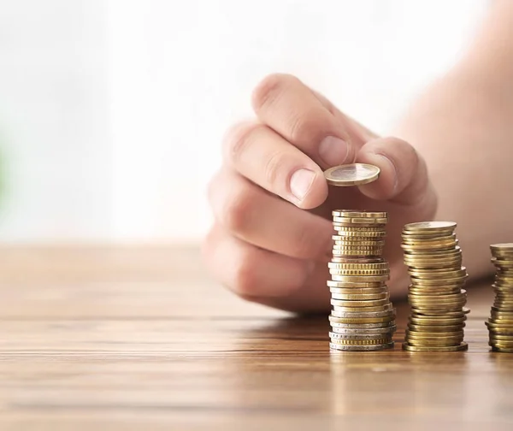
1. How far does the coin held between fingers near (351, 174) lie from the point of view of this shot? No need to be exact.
53 cm
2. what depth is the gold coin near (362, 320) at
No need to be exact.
51 cm
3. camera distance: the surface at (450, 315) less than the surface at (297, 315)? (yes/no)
yes
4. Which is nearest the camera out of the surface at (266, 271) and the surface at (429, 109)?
the surface at (266, 271)
